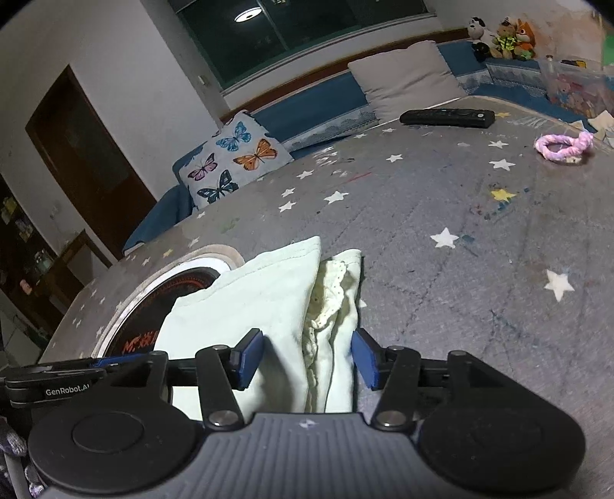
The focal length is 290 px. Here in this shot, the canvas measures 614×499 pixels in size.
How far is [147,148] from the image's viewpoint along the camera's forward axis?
181.3 centimetres

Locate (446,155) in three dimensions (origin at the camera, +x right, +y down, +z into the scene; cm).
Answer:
(16.6, -13.1, 29.2)

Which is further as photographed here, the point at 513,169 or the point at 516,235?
the point at 513,169

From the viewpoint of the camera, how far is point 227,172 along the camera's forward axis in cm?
151.6

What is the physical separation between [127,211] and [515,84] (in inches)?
121.97

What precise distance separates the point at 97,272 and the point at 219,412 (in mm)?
3355

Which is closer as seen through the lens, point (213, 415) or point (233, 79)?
point (213, 415)

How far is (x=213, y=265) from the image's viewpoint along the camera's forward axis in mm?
352

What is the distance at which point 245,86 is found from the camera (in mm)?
2045

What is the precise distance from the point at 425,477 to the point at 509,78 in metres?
1.94

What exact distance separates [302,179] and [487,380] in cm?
40.1

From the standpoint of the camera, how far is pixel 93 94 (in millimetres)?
1454

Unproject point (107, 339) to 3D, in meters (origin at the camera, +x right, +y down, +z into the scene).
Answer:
(-0.310, 0.114, 0.355)

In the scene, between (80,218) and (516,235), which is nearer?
(516,235)

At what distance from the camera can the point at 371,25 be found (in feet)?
5.83

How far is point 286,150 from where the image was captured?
1571mm

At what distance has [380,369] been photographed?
0.300 ft

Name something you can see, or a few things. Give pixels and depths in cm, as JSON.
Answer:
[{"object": "garment", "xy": [250, 299], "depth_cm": 18.9}]
